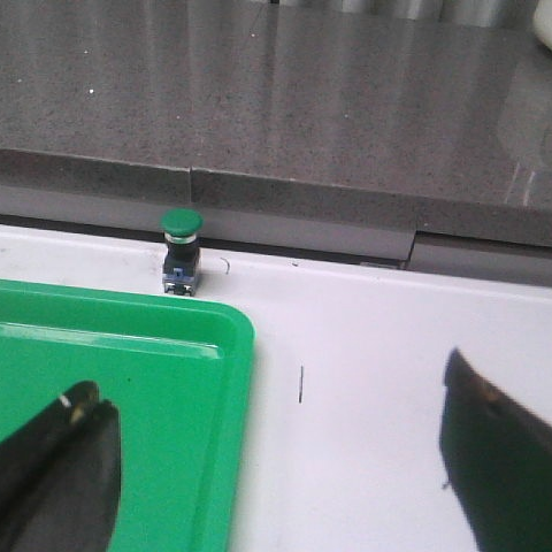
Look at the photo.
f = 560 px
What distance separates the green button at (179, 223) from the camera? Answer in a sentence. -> I'd estimate 50 centimeters.
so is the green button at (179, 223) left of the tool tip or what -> Yes
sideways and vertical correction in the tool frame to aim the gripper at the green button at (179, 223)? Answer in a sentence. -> It's 8 centimeters left and 7 centimeters down in the gripper's frame.
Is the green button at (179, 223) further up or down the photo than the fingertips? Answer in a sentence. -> The green button at (179, 223) is further up in the photo.
